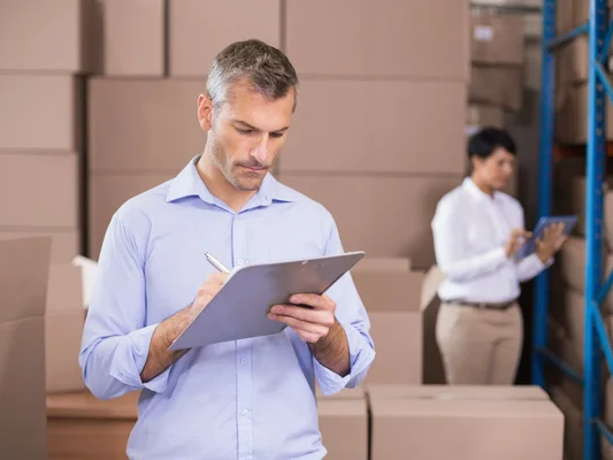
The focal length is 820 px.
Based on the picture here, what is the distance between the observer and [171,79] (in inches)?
133

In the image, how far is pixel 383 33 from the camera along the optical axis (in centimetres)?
334

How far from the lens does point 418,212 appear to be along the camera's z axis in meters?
3.43

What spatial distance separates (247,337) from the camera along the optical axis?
4.32 ft

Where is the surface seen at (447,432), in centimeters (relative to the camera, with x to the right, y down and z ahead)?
(35, 51, 207)

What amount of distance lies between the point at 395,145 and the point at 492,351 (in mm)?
917

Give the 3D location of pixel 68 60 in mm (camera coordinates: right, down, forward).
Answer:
(-953, -679, 3283)

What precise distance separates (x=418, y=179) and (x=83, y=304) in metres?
1.57

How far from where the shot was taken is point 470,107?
4.01 metres

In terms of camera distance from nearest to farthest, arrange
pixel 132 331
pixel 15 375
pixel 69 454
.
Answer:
1. pixel 132 331
2. pixel 15 375
3. pixel 69 454

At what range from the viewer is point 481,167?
333cm

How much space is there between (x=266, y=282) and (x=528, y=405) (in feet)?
4.09

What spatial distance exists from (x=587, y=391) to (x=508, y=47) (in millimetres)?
1723

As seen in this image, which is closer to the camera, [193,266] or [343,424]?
[193,266]

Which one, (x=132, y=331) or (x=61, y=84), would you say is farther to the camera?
(x=61, y=84)

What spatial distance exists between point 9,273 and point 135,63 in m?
1.90

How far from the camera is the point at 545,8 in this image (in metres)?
3.81

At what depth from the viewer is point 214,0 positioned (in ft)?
11.0

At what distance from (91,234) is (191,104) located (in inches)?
27.1

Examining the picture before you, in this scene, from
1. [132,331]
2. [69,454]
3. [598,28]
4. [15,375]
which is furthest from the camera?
[598,28]

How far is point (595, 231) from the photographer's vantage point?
2971 mm

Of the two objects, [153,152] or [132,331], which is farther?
[153,152]

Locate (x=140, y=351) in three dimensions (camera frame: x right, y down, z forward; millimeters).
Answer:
(-255, 187, 1264)
